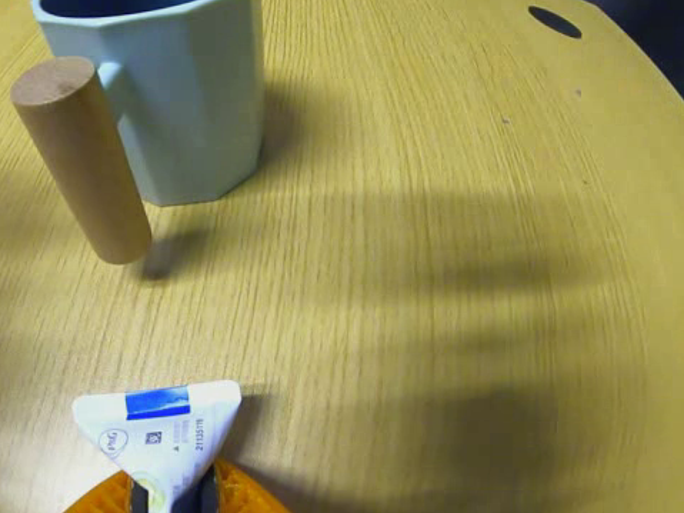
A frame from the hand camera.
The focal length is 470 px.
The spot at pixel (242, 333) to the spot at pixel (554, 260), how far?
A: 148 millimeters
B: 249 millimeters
A
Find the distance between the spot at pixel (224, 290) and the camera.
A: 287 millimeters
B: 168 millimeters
B
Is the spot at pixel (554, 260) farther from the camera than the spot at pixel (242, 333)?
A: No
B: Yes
B
